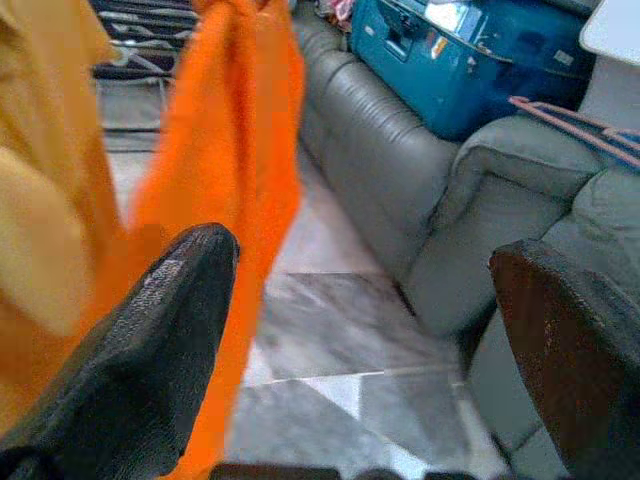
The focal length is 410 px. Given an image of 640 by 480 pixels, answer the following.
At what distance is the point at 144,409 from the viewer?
6.2cm

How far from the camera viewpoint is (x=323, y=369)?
92.9 centimetres

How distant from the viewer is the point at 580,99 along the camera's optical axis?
0.868m

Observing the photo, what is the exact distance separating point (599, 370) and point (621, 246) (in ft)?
2.217

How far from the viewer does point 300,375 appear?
35.62 inches

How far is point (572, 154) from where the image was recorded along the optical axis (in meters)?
0.711

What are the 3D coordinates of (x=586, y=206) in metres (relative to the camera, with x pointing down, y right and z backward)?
(-0.049, 0.435, -0.650)

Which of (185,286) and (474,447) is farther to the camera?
(474,447)

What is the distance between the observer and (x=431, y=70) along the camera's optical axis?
36.17 inches

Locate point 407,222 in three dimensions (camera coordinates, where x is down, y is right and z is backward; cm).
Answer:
(-3.2, 20.7, -93.3)

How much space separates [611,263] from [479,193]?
0.266m

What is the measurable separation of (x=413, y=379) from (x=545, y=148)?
0.586 metres

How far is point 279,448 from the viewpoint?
0.779 metres

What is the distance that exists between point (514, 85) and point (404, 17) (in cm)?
33.3

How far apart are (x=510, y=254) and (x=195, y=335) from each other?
0.233 ft

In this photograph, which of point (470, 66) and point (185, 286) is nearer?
point (185, 286)

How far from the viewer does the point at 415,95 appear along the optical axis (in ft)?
3.240

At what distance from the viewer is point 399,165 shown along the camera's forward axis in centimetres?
96.4

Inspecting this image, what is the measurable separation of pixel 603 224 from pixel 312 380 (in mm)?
635

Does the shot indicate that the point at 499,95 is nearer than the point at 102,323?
No

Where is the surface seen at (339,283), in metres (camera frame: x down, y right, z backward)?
(0.134, 0.062, -1.154)
